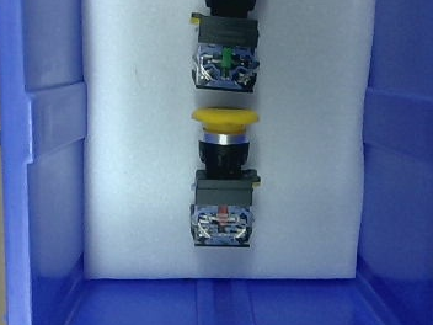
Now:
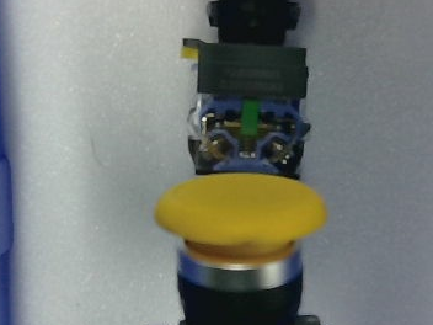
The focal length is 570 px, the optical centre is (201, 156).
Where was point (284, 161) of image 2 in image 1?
[245, 83]
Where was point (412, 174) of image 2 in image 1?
[323, 91]
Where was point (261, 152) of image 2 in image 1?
[232, 77]
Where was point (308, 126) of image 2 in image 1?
[258, 63]
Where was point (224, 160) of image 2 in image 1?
[212, 81]
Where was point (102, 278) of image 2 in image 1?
[140, 155]
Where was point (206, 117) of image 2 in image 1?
[202, 56]
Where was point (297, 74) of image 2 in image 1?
[253, 34]
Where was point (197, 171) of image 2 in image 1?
[197, 87]
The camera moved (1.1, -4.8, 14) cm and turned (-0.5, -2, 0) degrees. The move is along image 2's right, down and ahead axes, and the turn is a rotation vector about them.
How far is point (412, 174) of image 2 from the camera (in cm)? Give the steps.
Same point in image 1: (323, 91)
Lens distortion: small
Corrected for the turn = (323, 91) rotated by (0.5, 2, 0) degrees = (344, 85)
Shift in y = 85 − 174 = -89 px
Pixels from centre = 85 − 156 = -71 px
Depth = (focal length × move down − pixels from centre × move ahead) / shift = (570 × (-4.8) − (-71) × 14) / (-89) = (-2736 − (-994)) / (-89) = -1742 / (-89) = 19.6 cm
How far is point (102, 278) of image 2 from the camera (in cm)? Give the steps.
Same point in image 1: (140, 155)
Lens distortion: small
Corrected for the turn = (140, 155) rotated by (0.5, 2, 0) degrees = (160, 150)
Shift in y = 150 − 278 = -128 px
Pixels from centre = 150 − 156 = -6 px
Depth = (focal length × move down − pixels from centre × move ahead) / shift = (570 × (-4.8) − (-6) × 14) / (-128) = (-2736 − (-84)) / (-128) = -2652 / (-128) = 20.7 cm
